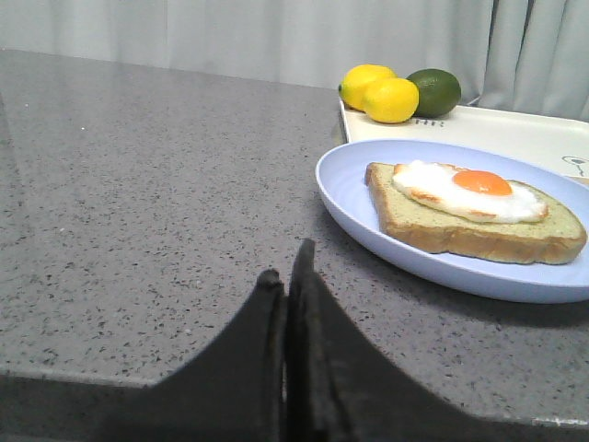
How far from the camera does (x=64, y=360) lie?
0.628 ft

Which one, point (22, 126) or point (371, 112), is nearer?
point (22, 126)

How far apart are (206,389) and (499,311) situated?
0.231 m

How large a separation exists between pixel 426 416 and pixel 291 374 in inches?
1.69

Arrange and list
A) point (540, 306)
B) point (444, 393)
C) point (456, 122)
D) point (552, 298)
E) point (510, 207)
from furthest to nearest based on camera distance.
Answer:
point (456, 122)
point (510, 207)
point (540, 306)
point (552, 298)
point (444, 393)

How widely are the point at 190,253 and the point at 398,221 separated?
13.2 centimetres

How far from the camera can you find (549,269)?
0.973ft

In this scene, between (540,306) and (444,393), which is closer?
(444,393)

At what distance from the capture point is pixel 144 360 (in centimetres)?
19.6

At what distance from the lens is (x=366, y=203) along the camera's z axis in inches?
14.02

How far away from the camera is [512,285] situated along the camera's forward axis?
0.768ft

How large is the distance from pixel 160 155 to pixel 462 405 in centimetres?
31.9

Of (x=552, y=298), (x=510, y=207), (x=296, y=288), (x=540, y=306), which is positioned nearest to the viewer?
(x=296, y=288)

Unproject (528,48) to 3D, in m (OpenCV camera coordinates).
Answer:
(0.375, -0.244, 0.731)

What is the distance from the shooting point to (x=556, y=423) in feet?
0.619

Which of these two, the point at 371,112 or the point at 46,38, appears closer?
the point at 371,112

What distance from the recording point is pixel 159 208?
32.0 centimetres

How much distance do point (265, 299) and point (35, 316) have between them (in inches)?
6.43

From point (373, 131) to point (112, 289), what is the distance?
1.281 feet

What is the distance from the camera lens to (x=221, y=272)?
0.851 feet

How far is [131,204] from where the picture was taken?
12.59 inches

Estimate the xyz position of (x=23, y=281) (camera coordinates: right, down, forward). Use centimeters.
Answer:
(-14.0, 4.2, 23.4)

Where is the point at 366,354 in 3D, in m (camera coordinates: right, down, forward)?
(0.012, 0.027, 0.079)
